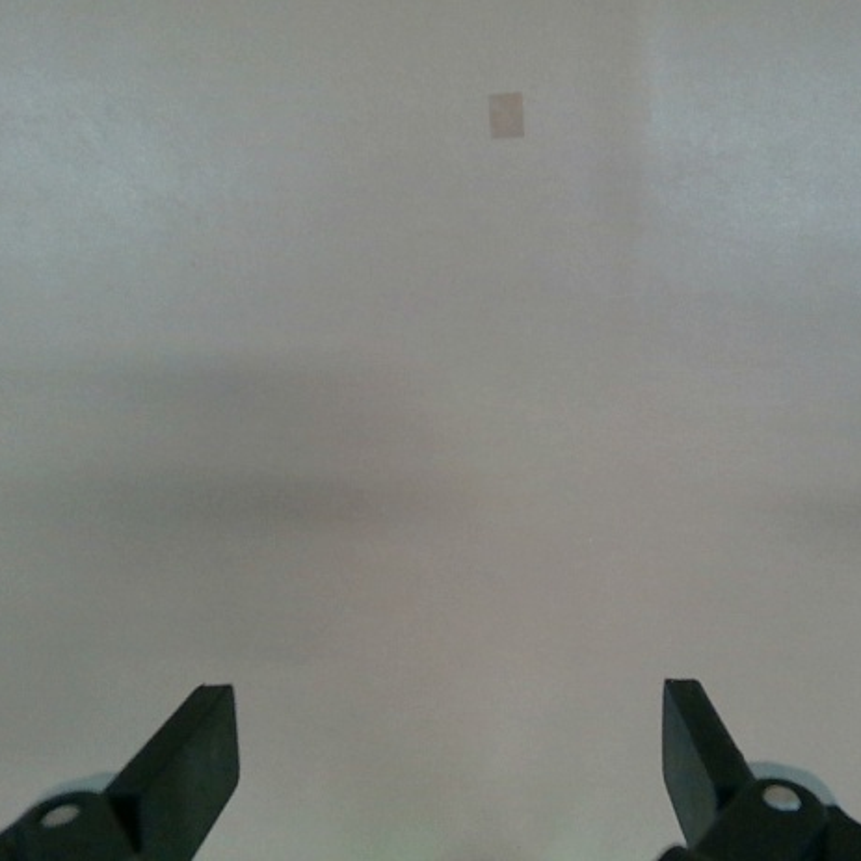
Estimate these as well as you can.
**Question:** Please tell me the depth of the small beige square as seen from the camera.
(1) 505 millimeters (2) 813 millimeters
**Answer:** (1) 505 millimeters

